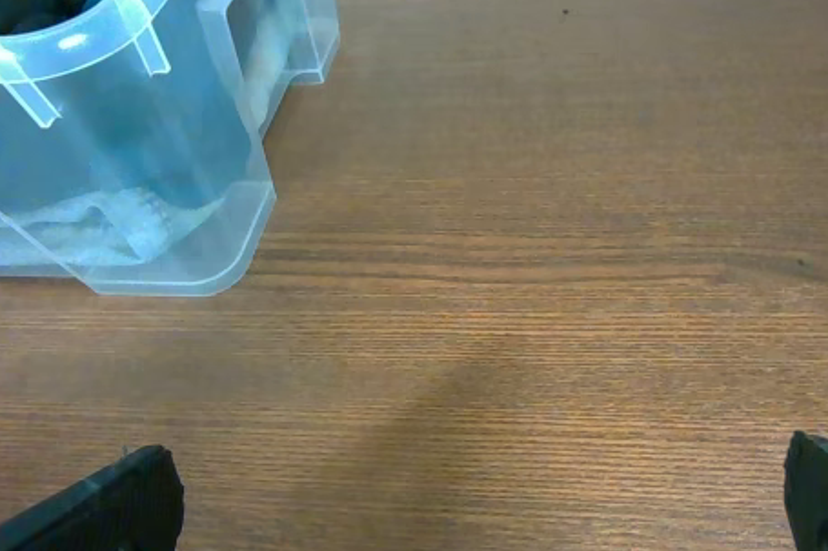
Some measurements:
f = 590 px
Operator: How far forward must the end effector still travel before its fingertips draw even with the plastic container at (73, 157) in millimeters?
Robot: Around 129 mm to go.
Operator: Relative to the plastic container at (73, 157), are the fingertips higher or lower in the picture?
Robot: The fingertips are lower in the picture.
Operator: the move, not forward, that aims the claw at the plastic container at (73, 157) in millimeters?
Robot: Just 136 mm left and 19 mm up.
